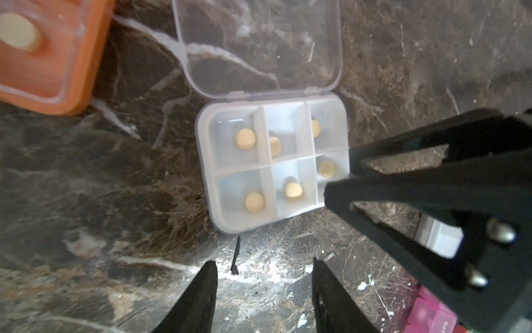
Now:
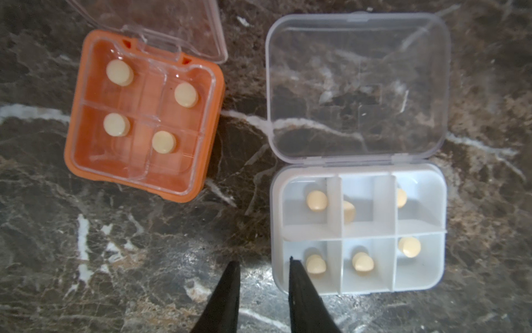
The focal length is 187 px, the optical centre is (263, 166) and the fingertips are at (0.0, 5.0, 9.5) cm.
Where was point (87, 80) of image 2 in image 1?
out of view
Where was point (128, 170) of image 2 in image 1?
out of view
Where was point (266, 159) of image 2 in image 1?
[179, 87]
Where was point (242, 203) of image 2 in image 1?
[147, 134]
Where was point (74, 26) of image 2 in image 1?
out of view
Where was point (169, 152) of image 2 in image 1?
[27, 46]
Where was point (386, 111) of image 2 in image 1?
[297, 58]
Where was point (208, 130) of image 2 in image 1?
[89, 29]
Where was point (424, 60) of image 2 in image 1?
[326, 19]
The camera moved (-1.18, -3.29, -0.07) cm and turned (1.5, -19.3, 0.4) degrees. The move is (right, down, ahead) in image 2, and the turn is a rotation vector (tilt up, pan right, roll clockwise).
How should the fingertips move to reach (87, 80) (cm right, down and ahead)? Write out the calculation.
In image 1: out of view, so can't triangulate
Depth ≈ 8.8 cm
Right of the camera ≈ -8.3 cm
Down from the camera ≈ -3.8 cm
Offset = (right, down, depth) - fingertips = (-8.3, -3.8, 8.8) - (0.0, 5.0, 9.5) = (-8.3, -8.8, -0.7) cm
Between the fingers? no
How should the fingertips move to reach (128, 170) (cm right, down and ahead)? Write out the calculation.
In image 1: out of view, so can't triangulate
Depth ≈ 9.5 cm
Right of the camera = (x - centre x) * depth / focal length = (128 - 263) * 9.5 / 187 = -6.9 cm
Down from the camera = (y - centre y) * depth / focal length = (170 - 166) * 9.5 / 187 = 0.2 cm
Offset = (right, down, depth) - fingertips = (-6.9, 0.2, 9.5) - (0.0, 5.0, 9.5) = (-6.9, -4.8, 0.0) cm
Between the fingers? no
